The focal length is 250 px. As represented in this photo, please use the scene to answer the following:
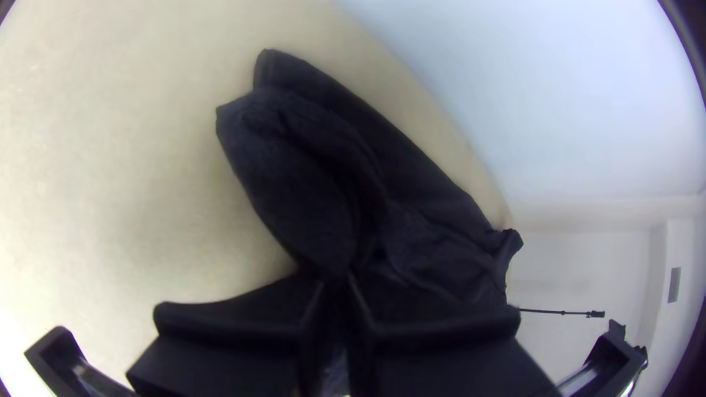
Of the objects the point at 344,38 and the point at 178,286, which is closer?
the point at 178,286

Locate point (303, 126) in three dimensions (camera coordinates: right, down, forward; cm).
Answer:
(-1.6, -3.8, 12.2)

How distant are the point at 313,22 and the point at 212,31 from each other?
0.081m

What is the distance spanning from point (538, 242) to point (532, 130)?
1621 millimetres

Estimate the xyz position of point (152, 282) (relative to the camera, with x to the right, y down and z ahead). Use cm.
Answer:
(-8.0, 3.5, 8.6)

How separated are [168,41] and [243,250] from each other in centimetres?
11.6

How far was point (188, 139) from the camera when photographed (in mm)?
101

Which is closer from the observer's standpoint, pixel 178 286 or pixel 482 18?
pixel 178 286

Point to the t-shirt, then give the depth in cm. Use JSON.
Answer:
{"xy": [294, 162], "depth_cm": 11.3}

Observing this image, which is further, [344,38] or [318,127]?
[344,38]

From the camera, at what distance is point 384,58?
0.691 feet

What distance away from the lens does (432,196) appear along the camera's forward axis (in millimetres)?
227

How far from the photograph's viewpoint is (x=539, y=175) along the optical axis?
62.6 centimetres

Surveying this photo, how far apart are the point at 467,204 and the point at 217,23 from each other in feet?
0.995

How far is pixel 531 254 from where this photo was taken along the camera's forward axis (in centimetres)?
151.9

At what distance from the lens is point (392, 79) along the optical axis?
21.6 cm

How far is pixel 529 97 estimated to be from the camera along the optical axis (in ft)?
1.109

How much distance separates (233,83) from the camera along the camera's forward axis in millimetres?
114
